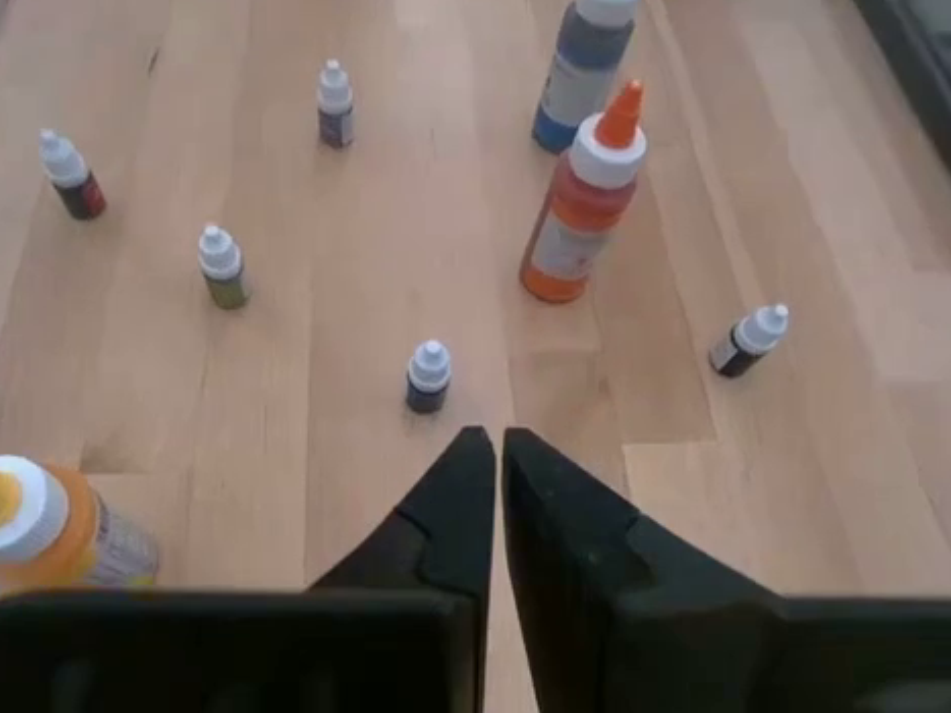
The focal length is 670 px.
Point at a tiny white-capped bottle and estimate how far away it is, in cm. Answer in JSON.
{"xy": [218, 251], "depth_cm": 28.5}
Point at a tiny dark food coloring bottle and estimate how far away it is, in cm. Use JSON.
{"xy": [758, 333], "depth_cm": 29.2}
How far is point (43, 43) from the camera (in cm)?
39.0
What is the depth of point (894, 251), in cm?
36.7
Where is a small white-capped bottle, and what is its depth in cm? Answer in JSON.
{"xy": [332, 86], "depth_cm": 34.0}
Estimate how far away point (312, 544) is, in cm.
26.9
